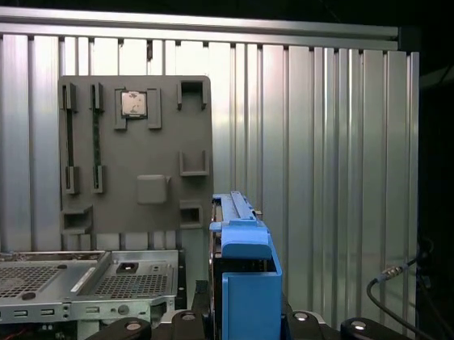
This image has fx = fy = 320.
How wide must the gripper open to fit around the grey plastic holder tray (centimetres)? 20.4
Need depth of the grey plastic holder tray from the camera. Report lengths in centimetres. 44.3
